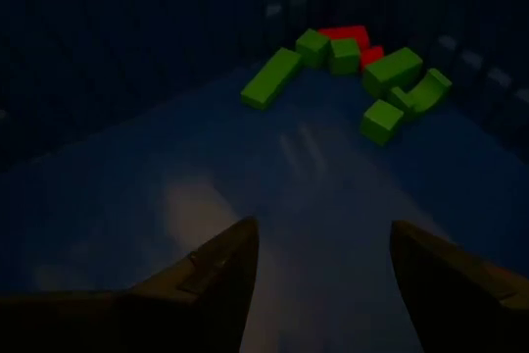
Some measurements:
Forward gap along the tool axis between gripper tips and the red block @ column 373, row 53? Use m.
0.312

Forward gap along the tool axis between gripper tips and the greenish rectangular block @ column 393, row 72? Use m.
0.272

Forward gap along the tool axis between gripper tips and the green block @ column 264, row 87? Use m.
0.268

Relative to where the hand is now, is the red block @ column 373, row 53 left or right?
right

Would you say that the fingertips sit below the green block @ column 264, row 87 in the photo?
yes

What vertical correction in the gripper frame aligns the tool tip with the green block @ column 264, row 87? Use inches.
up 1.0

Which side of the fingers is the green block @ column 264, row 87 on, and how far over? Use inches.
left 1.6

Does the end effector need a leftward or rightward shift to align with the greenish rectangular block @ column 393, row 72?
right

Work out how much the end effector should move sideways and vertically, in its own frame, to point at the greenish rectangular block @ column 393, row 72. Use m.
right 0.100 / up 0.043

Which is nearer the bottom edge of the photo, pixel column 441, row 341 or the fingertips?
pixel column 441, row 341

